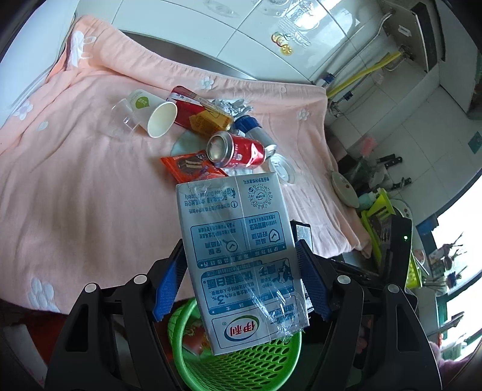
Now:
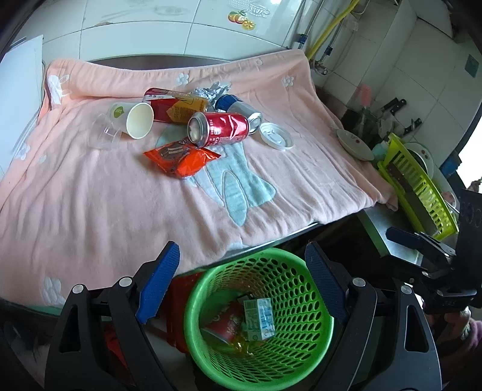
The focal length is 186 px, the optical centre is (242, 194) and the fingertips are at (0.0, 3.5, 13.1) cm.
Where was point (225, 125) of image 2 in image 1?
[246, 152]
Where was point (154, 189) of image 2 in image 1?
[167, 202]
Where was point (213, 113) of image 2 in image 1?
[239, 137]
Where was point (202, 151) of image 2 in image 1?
[219, 172]
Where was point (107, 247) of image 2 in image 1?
[112, 259]
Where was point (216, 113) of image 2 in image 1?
[240, 137]
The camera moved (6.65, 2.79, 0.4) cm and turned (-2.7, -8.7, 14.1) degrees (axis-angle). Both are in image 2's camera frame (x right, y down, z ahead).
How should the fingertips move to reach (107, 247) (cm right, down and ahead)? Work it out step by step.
Match in image 1: (112, 259)
Lens distortion: too large to triangulate
Estimated depth ~ 17.2 cm
Right of the camera ~ -16.1 cm
Down from the camera ~ 6.4 cm
Offset = (right, down, depth) - fingertips = (-16.1, 6.4, 17.2) - (0.0, 3.5, 13.1) = (-16.1, 2.9, 4.1) cm
If I closed now, would that point be between the fingertips? no
